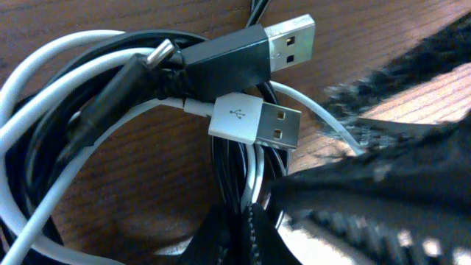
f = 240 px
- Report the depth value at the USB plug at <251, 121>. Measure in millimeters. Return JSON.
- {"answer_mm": 75}
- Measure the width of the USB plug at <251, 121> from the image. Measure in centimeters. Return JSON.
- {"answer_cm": 1.5}
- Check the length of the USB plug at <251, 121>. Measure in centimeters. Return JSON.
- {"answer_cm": 2.8}
